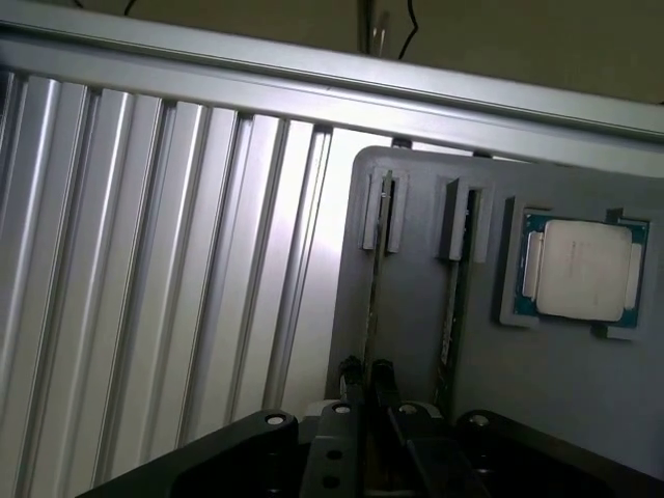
<question>Kindly provide the distance between the processor located at (581, 270) and the grey holder located at (415, 310). Answer in meters. Roughly is fine.</question>
<answer>0.07 m.</answer>
<question>Tell me the distance between the camera and the ram located at (377, 280). Answer in meters. Roughly is fine.</question>
<answer>0.19 m.</answer>
<question>Looking at this photo, what's the depth of the processor located at (581, 270) (meters)? Roughly is fine.</question>
<answer>0.18 m.</answer>
<question>Distance of the spot at (606, 184) relative to the ram located at (377, 280) (meters)? Roughly is fine.</question>
<answer>0.12 m.</answer>
<question>So how far away from us is the grey holder located at (415, 310) in this picture (meters)? Roughly is fine.</question>
<answer>0.19 m.</answer>
